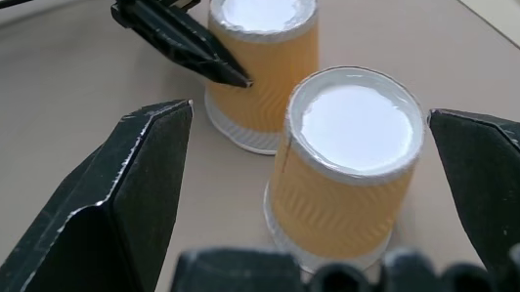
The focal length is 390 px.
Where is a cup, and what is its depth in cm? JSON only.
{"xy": [354, 124], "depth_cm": 15.5}
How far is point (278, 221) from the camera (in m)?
0.187
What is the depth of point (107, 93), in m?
0.245
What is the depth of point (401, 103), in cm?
16.3
